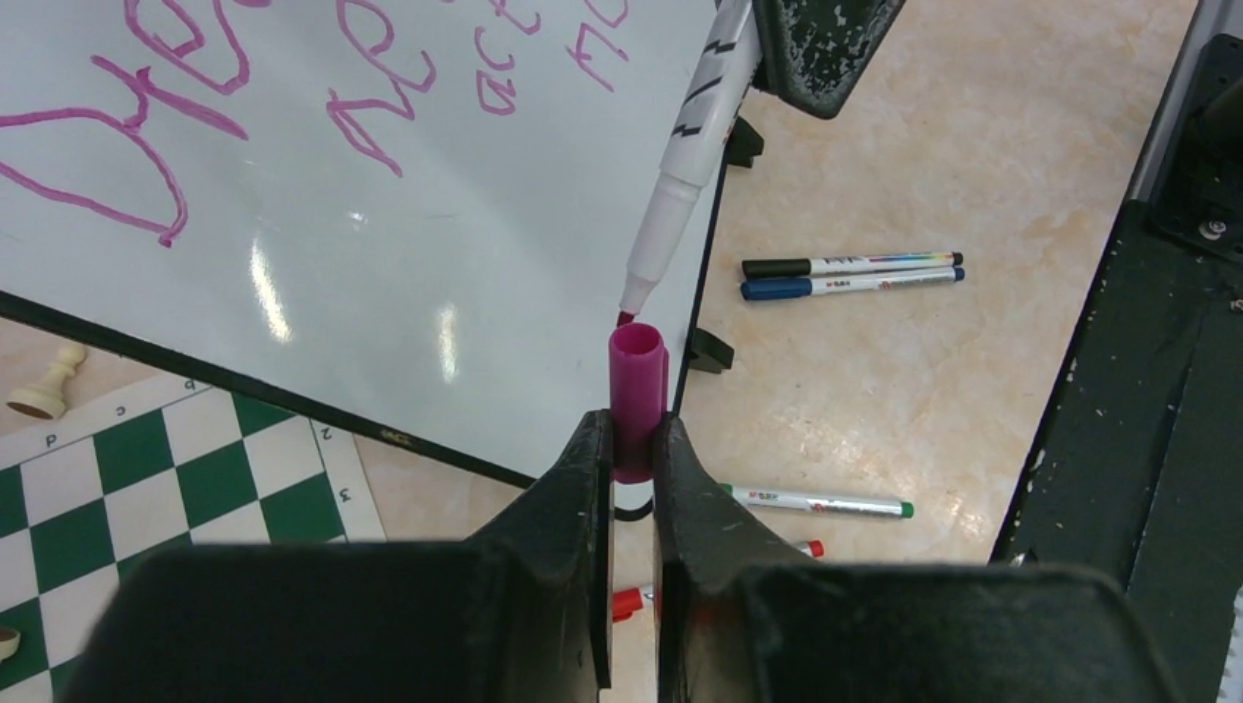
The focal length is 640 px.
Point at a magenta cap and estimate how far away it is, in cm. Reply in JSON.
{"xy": [636, 374], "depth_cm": 12.4}
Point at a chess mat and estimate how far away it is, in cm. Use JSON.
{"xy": [161, 491], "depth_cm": 33.8}
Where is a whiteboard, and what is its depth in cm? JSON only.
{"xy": [367, 248], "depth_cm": 22.6}
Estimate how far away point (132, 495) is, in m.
0.337
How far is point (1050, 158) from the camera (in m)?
0.441
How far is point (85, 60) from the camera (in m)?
0.172
